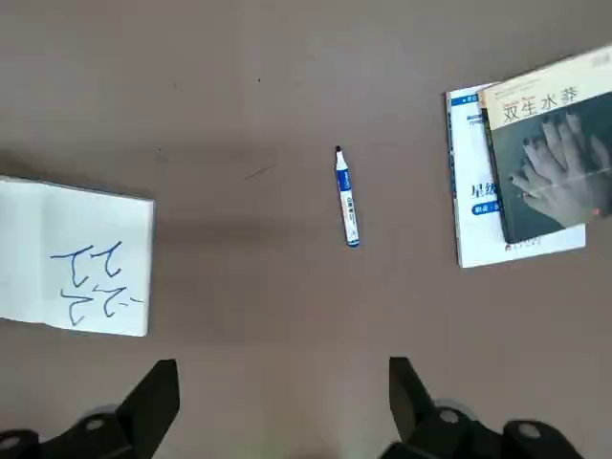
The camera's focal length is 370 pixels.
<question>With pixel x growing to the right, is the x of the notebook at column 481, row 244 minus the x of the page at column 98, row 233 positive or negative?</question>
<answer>Positive.</answer>
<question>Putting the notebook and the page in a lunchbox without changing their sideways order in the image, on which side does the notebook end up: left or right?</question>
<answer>Right.</answer>
